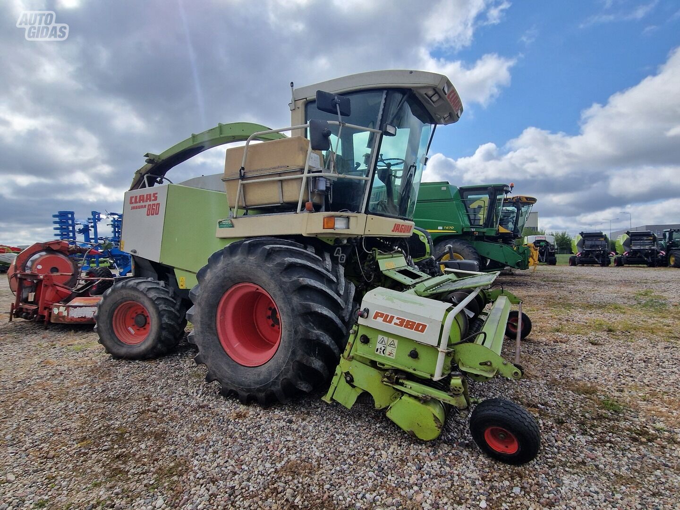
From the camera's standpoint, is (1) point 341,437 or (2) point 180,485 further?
(1) point 341,437

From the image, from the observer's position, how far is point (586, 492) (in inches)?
75.3

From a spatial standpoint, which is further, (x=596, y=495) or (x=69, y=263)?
(x=69, y=263)

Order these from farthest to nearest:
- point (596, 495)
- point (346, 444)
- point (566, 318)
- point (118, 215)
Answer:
point (118, 215)
point (566, 318)
point (346, 444)
point (596, 495)

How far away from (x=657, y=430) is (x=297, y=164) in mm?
3352

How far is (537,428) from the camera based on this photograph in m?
2.08

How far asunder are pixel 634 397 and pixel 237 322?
11.4 feet

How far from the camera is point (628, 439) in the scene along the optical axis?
2408 mm

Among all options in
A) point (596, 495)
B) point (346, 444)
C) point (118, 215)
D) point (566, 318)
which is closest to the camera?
point (596, 495)

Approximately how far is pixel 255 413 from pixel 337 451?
32.9 inches

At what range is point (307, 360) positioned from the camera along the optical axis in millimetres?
2635

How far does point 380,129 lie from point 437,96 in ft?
2.48

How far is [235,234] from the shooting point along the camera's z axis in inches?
140

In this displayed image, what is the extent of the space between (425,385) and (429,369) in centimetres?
13

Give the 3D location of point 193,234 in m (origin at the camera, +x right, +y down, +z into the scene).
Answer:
(-1.78, -0.25, 4.34)

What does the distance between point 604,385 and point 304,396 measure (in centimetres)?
274

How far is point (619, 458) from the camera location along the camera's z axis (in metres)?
2.21

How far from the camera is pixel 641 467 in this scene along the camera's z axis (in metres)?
2.12

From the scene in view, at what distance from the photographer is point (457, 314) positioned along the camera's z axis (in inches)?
112

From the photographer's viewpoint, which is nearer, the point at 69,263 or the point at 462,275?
the point at 462,275

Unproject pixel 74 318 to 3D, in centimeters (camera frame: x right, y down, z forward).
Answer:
(-407, 98, 550)

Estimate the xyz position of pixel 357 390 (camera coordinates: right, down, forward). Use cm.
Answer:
(12, 97, 255)

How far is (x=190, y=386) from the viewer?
3344mm
